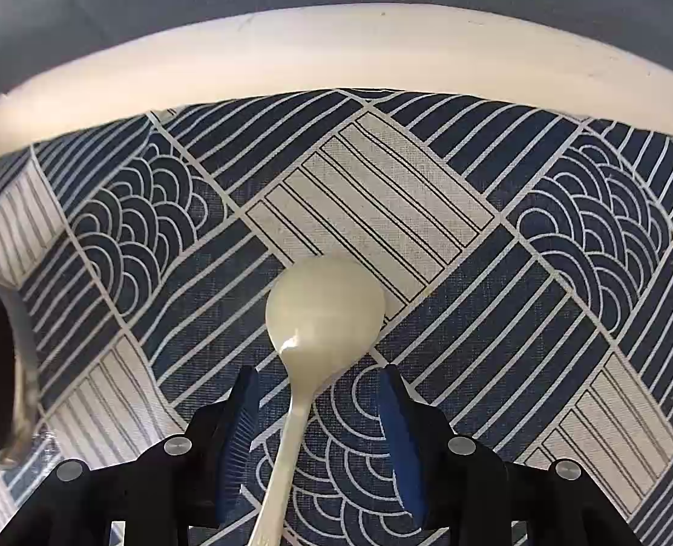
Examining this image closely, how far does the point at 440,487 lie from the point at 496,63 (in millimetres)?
171

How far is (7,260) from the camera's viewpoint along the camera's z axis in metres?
0.153

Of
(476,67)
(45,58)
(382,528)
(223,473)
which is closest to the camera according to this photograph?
(223,473)

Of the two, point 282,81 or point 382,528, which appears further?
point 282,81

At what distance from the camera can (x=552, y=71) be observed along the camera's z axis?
0.139 meters

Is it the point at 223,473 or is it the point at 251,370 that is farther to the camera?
the point at 251,370

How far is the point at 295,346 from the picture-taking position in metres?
0.120

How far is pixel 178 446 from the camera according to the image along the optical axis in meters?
0.074

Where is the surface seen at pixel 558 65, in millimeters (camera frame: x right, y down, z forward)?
(113, -104, 140)

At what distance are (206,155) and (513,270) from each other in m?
0.131

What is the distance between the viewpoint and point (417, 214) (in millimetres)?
132

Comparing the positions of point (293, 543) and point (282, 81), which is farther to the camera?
point (282, 81)

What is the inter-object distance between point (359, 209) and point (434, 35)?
102 mm

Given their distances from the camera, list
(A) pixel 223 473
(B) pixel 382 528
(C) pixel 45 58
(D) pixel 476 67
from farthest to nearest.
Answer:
(C) pixel 45 58 → (D) pixel 476 67 → (B) pixel 382 528 → (A) pixel 223 473

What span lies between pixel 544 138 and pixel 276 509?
17.7cm

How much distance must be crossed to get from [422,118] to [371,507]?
0.149 metres

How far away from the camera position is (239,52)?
0.162 metres

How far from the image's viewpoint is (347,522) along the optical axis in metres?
0.108

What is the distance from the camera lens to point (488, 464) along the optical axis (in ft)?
0.232

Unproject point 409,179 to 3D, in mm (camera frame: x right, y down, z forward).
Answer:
(28, -35, 135)

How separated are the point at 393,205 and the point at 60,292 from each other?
6.15 inches

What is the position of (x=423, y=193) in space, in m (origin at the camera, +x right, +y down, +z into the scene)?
(0.032, -0.029, 0.133)

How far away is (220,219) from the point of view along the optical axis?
5.51 inches
